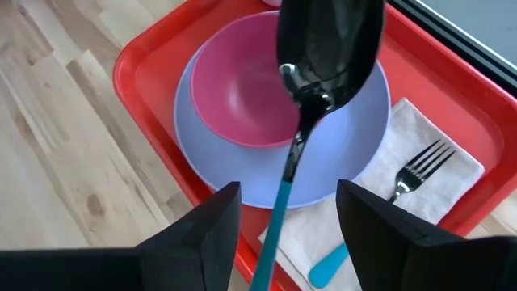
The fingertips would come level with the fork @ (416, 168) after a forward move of 17.2cm.
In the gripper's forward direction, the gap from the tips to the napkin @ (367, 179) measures 17.4cm.
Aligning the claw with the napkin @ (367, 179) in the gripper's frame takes 11.0cm to the right and 8.5cm down.
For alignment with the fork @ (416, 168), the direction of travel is right.
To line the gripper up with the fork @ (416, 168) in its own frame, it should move 16.2cm to the right and 7.1cm down.
